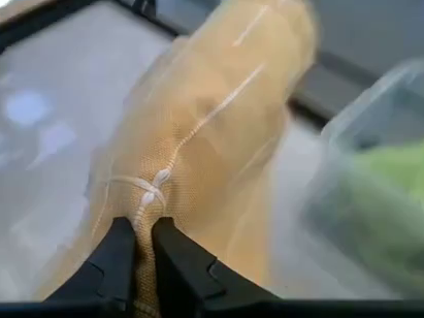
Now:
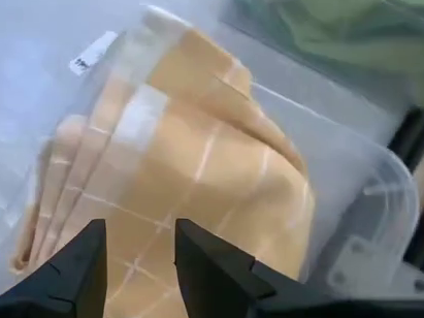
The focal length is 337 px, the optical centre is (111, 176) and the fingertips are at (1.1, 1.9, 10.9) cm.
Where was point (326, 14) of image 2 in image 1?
[390, 241]
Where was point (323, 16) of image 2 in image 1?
[387, 241]
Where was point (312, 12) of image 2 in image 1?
[378, 236]
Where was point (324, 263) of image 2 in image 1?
out of view
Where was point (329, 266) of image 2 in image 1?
out of view
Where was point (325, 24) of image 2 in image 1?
[390, 248]
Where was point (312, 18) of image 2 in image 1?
[378, 240]
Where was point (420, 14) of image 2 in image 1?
out of view
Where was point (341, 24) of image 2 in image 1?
[404, 252]
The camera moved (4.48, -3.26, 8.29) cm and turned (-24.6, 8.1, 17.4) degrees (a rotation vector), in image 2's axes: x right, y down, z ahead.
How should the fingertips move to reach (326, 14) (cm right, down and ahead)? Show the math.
In image 1: (390, 241)
Lens distortion: small, but there's too little parallax to triangulate reliably
Depth by eye ≈ 26.0 cm
Right of the camera ≈ 16.8 cm
Down from the camera ≈ -12.6 cm
Offset = (right, down, depth) − fingertips = (16.8, -12.6, 26.0) − (1.1, 1.9, 10.9) = (15.7, -14.5, 15.1) cm
Is that point where the fingertips would close? no
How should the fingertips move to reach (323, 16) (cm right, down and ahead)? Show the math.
In image 1: (387, 241)
Lens distortion: small
Corrected for the turn = (387, 241) rotated by (24.6, -8.1, -17.4) degrees = (314, 20)
Disparity in x = 314 − 323 = -9 px, too small to triangulate
Depth by eye ≈ 26.3 cm
Right of the camera ≈ 16.8 cm
Down from the camera ≈ -12.7 cm
Offset = (right, down, depth) − fingertips = (16.8, -12.7, 26.3) − (1.1, 1.9, 10.9) = (15.7, -14.6, 15.4) cm
Is that point where the fingertips would close? no
